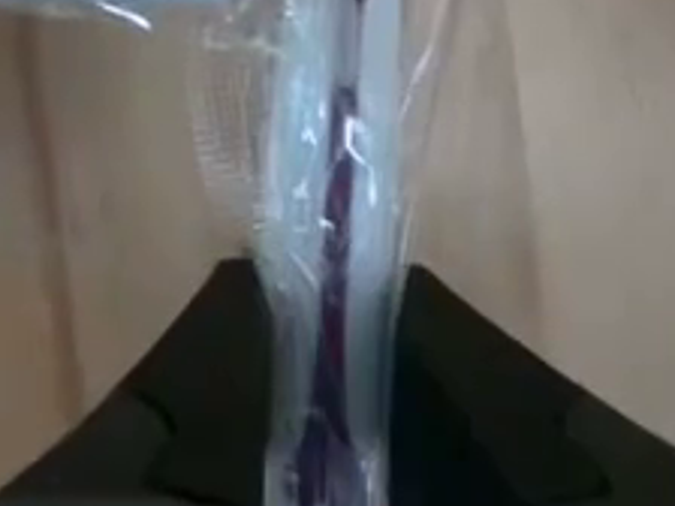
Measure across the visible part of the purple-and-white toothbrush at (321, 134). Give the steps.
Actual size ≈ 1.3 cm
Edge pixels: (268, 132), (394, 137)
Apparent size = sqrt((394 - 268)^2 + (137 - 132)^2) = 126 px
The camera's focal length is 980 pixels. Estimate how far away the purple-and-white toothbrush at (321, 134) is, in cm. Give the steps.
Depth = focal length * actual size / apparent size = 980 * 1.3 / 126 = 10.1 cm
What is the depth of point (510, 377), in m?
0.077
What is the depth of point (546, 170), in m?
0.105
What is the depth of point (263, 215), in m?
0.103
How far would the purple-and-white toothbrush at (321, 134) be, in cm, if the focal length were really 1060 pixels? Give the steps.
Depth = focal length * actual size / apparent size = 1060 * 1.3 / 126 = 10.9 cm
